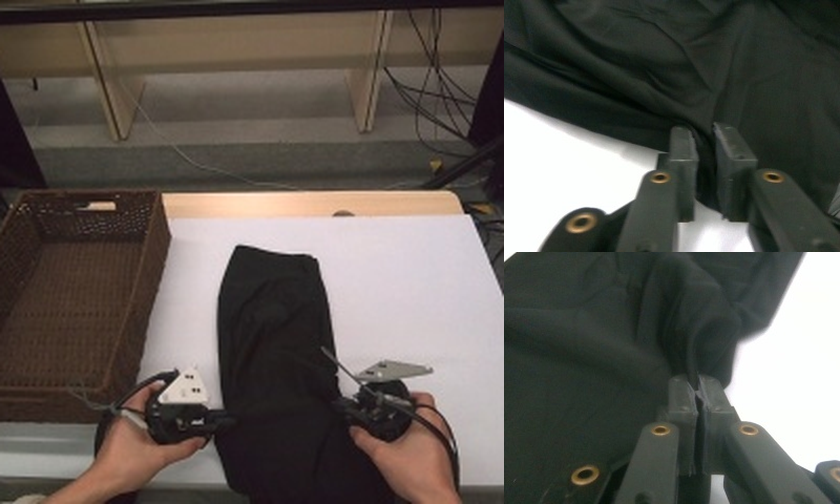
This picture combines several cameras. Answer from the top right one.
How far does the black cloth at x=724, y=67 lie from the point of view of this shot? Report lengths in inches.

5.9 in

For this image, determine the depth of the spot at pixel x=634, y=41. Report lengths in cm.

14.4 cm

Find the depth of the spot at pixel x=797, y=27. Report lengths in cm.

17.1 cm

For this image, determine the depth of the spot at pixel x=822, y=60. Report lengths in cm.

16.8 cm

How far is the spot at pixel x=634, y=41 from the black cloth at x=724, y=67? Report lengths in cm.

6.0 cm

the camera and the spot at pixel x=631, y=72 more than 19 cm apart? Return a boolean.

false

